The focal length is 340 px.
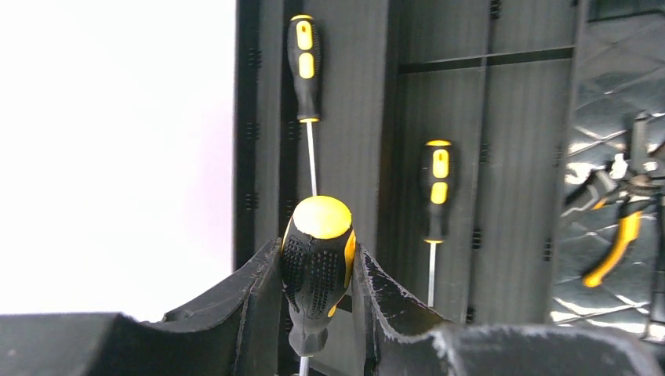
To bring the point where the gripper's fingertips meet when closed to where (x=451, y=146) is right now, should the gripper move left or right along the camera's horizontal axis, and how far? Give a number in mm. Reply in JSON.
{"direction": "right", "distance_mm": 101}

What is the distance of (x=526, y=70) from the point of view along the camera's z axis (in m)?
0.245

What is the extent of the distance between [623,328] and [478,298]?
17.5cm

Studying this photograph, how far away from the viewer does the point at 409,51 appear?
0.918 feet

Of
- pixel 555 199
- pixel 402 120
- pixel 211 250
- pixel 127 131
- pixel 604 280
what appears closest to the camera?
pixel 555 199

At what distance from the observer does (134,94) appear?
38.4 centimetres

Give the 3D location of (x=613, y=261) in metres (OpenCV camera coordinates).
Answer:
(0.262, 0.067, 0.316)

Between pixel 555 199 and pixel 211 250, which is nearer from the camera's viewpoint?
pixel 555 199

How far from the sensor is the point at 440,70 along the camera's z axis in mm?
275

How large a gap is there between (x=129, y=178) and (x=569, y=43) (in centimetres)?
43.6

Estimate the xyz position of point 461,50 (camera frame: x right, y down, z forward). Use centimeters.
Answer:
(9.7, -11.0, 26.2)

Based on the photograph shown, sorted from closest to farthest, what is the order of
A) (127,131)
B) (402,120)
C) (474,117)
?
1. (474,117)
2. (402,120)
3. (127,131)

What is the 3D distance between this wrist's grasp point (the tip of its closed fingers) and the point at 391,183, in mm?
168

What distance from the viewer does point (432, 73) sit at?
0.279m

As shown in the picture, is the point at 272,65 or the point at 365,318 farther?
the point at 272,65

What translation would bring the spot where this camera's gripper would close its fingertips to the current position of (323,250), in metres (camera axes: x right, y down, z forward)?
(0.003, -0.003, -0.027)

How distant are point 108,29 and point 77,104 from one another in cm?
9.1

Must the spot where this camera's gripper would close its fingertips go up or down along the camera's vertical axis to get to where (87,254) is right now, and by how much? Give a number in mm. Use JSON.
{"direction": "down", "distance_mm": 42}

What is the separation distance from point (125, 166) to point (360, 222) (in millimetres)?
287

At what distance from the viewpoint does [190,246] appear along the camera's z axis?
45.4 cm

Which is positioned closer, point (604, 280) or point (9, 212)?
point (9, 212)

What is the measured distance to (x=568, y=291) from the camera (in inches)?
13.58

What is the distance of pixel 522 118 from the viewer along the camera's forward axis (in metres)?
0.249

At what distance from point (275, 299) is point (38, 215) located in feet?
1.126

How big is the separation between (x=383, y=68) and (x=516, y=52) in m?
0.095

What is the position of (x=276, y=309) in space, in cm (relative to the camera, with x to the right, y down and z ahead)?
(-1.8, 3.5, 9.9)

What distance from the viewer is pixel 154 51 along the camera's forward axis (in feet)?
1.320
